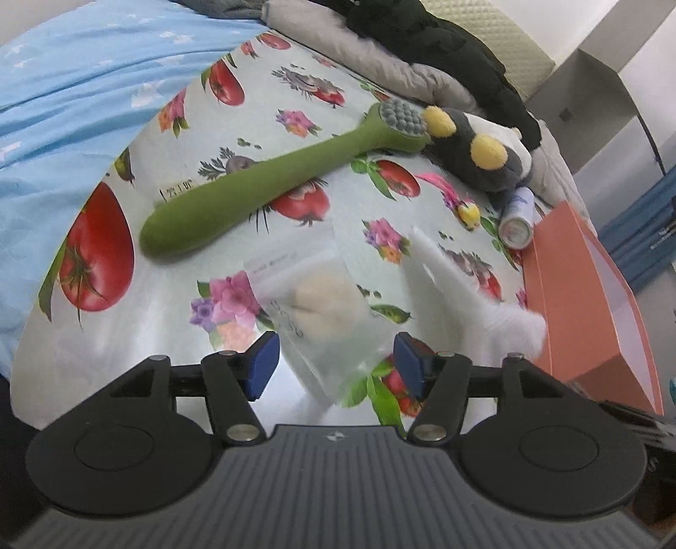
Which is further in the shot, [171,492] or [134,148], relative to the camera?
[134,148]

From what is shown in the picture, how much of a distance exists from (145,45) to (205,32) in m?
0.14

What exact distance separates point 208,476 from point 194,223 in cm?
17.3

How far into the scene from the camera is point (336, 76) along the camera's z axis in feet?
1.60

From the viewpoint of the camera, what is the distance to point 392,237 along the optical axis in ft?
1.05

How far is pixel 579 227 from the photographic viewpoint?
36.5 cm

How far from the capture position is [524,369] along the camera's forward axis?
0.08m

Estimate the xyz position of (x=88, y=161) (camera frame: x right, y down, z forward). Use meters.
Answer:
(-0.194, -0.082, 0.180)

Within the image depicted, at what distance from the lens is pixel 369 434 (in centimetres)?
5.8

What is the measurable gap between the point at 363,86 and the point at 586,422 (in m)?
0.60

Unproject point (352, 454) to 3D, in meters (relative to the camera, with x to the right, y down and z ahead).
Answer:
(0.003, 0.036, 0.052)

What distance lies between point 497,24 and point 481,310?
206.1cm

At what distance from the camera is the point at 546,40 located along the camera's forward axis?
4.340 ft

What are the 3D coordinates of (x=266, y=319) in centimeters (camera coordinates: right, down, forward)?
(-4.6, 3.5, 20.2)

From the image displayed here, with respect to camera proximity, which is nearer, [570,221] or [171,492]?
[171,492]

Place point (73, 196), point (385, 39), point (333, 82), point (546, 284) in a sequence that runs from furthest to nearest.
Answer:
point (385, 39) > point (333, 82) > point (546, 284) > point (73, 196)

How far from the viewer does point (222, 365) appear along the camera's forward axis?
0.286ft

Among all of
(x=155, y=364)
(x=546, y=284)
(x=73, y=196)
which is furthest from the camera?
(x=546, y=284)

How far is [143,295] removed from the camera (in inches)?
6.43

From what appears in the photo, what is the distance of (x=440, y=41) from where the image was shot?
1.893ft

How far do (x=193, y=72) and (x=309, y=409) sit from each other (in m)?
0.38

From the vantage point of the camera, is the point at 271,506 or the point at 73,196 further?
the point at 73,196

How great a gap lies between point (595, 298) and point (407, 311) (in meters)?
0.23
